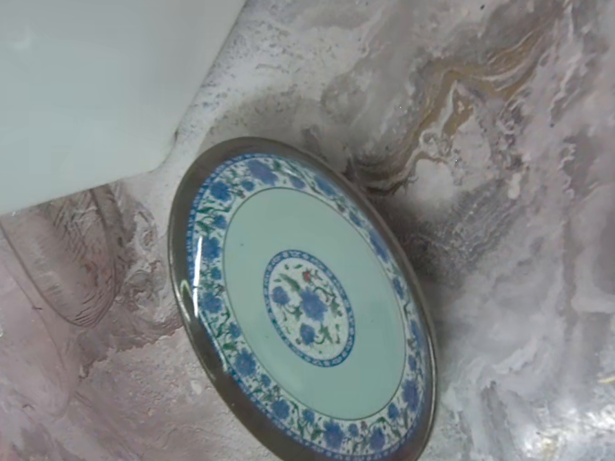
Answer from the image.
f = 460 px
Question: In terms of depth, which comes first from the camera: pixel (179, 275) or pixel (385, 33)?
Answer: pixel (385, 33)

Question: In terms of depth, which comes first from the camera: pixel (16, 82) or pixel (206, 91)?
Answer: pixel (16, 82)

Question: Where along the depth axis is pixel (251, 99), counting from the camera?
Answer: roughly 8.1 in

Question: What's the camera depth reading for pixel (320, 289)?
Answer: roughly 8.1 in

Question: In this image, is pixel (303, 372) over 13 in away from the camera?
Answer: no

